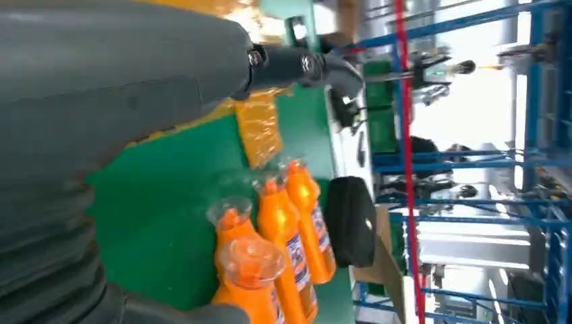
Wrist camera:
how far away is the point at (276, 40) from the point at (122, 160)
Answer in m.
about 0.436 meters
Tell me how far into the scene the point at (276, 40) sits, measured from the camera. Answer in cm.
about 61.8 centimeters
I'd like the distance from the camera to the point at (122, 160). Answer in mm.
about 300 millimeters
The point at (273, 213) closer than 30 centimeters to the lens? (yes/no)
no
